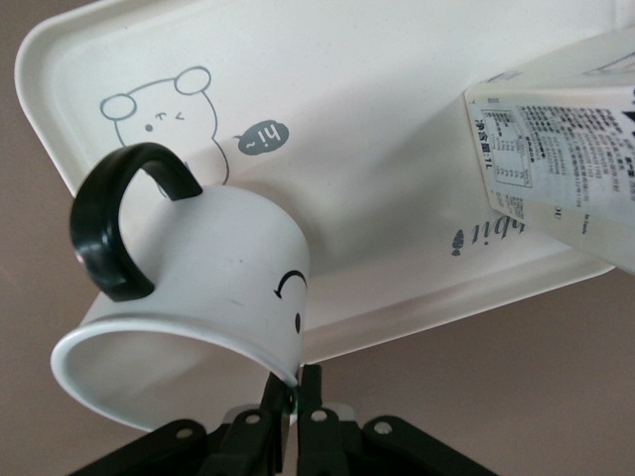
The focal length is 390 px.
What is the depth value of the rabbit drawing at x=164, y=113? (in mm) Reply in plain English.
Maybe 199 mm.
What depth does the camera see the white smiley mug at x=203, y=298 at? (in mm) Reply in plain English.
Estimated at 125 mm.
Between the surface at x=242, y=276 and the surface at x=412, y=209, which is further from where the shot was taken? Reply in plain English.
Looks like the surface at x=412, y=209.
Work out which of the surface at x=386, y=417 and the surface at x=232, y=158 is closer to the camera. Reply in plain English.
It looks like the surface at x=386, y=417 is nearer.
